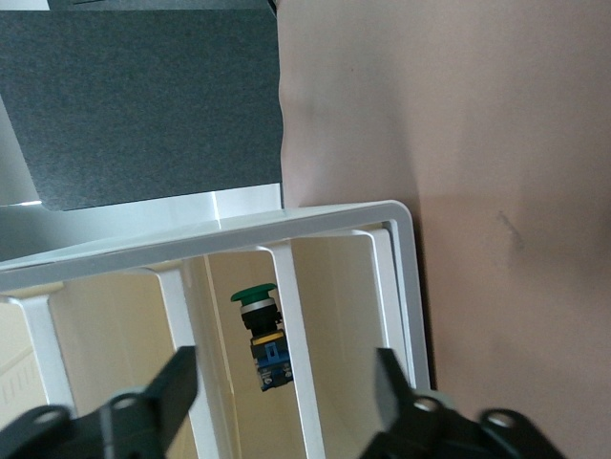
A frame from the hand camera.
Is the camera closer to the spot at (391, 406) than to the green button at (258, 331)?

yep

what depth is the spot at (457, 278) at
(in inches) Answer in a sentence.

It's 8.4 inches away.

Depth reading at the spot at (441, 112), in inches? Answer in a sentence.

It's roughly 8.0 inches from the lens.

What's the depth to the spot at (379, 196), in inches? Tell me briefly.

11.7 inches from the camera.

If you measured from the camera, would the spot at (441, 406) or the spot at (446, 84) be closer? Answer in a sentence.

The closer one is the spot at (441, 406).

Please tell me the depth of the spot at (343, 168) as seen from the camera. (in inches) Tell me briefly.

Somewhere near 14.3 inches.

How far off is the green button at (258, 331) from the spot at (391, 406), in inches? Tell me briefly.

Roughly 6.9 inches.

